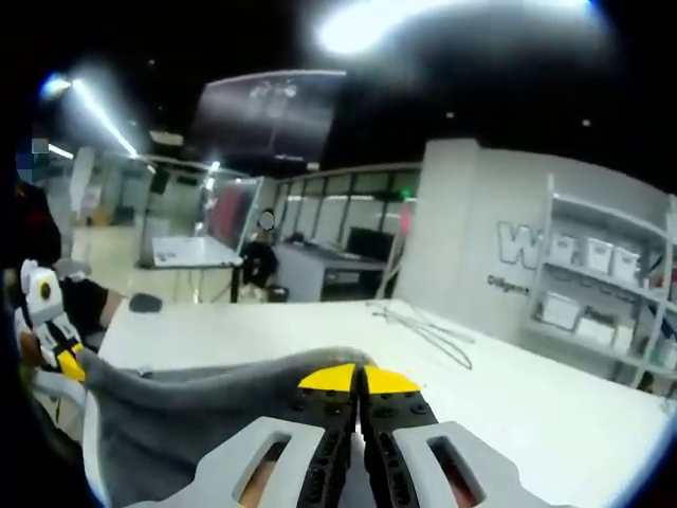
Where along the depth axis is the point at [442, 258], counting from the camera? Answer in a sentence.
The camera is separated from the point at [442, 258] by 245 cm.

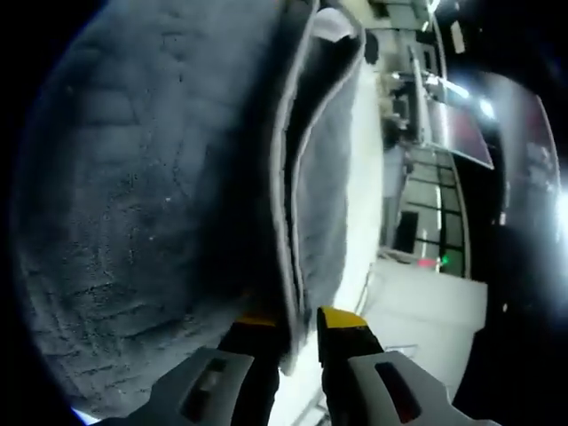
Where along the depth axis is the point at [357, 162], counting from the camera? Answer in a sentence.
The camera is separated from the point at [357, 162] by 30 cm.

